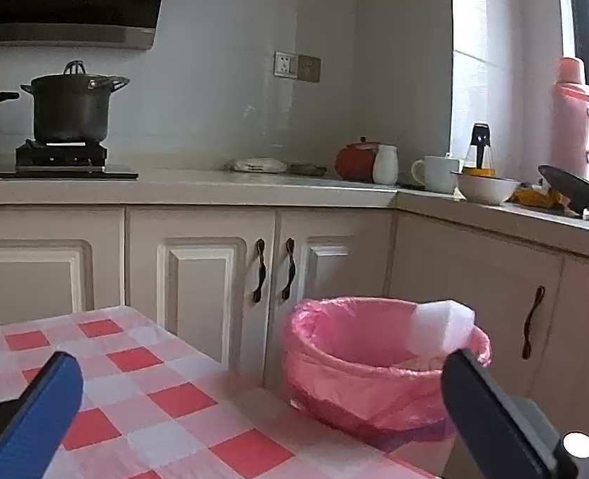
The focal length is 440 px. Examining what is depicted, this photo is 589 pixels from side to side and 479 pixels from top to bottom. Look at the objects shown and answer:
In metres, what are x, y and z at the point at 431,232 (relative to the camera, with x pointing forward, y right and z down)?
(0.879, 0.287, -0.015)

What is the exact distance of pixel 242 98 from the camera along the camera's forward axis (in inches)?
53.24

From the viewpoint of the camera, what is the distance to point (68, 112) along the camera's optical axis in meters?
0.837

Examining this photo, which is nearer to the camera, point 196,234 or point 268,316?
point 196,234

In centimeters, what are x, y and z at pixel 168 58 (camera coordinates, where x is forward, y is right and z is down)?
(121.8, -38.1, -55.8)

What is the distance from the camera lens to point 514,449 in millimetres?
71

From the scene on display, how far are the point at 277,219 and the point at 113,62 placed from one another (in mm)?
756

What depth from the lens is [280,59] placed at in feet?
4.525

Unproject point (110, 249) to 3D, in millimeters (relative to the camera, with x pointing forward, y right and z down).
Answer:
(728, -327, 18)

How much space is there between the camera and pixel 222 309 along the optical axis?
85.1cm

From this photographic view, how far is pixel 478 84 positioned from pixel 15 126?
1353mm

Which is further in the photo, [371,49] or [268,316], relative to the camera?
[371,49]

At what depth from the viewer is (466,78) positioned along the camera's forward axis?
1097 mm

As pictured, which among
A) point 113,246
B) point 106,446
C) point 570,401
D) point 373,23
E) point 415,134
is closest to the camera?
point 106,446

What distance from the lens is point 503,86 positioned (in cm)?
117.7

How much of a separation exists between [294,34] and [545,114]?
0.872 m

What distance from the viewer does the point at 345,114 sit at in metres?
1.526

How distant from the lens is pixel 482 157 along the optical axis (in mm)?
976

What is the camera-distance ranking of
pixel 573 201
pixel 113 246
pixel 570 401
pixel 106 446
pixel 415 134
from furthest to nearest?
1. pixel 415 134
2. pixel 573 201
3. pixel 113 246
4. pixel 570 401
5. pixel 106 446

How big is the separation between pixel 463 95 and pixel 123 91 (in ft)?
3.233

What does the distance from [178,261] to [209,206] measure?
0.388 ft

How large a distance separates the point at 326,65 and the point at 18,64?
1.029m

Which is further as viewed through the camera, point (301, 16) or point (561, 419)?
point (301, 16)
